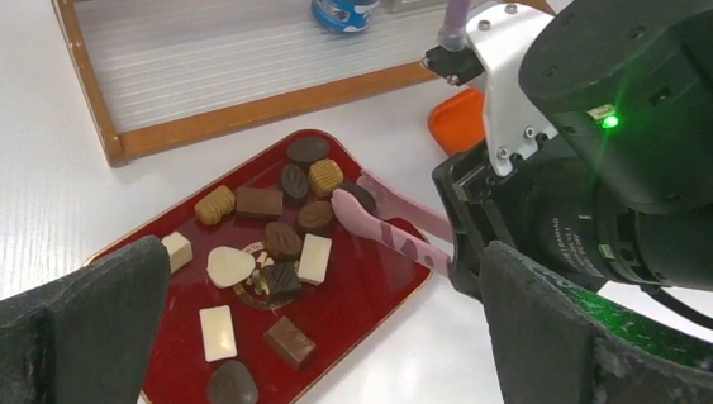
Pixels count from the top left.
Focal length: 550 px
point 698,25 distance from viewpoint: 0.136 m
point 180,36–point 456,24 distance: 0.338 m
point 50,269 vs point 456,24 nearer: point 456,24
